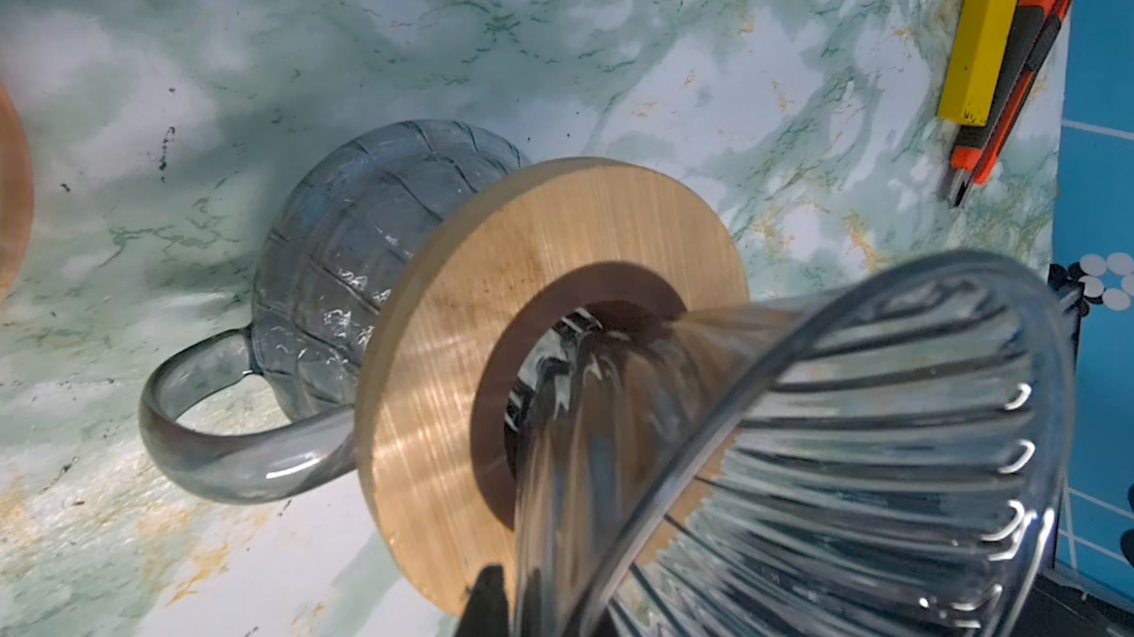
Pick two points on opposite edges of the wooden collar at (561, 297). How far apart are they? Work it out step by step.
Actual size: about 8.7 cm
Endpoints: (369, 512), (669, 178)
Apparent size = sqrt((669 - 369)^2 + (512 - 178)^2) = 449 px
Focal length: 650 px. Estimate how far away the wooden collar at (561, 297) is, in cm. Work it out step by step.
Depth = focal length * actual size / apparent size = 650 * 8.7 / 449 = 12.6 cm
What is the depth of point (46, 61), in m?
0.17
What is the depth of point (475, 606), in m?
0.08
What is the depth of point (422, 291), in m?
0.12
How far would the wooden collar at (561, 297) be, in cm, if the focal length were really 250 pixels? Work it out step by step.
Depth = focal length * actual size / apparent size = 250 * 8.7 / 449 = 4.8 cm
